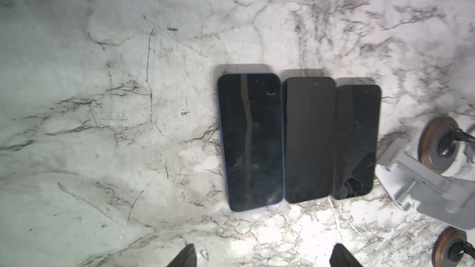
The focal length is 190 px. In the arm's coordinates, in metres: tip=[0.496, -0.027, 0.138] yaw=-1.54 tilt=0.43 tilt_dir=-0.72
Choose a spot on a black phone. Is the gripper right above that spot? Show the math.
Black phone: pixel (250, 101)
Spot straight below the gripper: (228, 180)
Offset right in the picture: about 0.026 m
Offset up in the picture: about 0.082 m
Picture right, in the arm's axes = (cos(yaw), sin(yaw)) = (cos(-1.54), sin(-1.54)) = (0.031, -1.000)
Picture up, in the arm's axes = (-sin(yaw), cos(yaw)) = (1.000, 0.031)
Move = offset right * picture right + offset up * picture up = 0.026 * (0.031, -1.000) + 0.082 * (1.000, 0.031) = (0.083, -0.023) m
Goal = tip + move = (0.496, -0.027) + (0.083, -0.023) = (0.579, -0.050) m
Distance to move = sqrt(0.083^2 + (-0.023)^2) = 0.086 m
Lined up (within 0.02 m)? 0.086 >= 0.02, so no
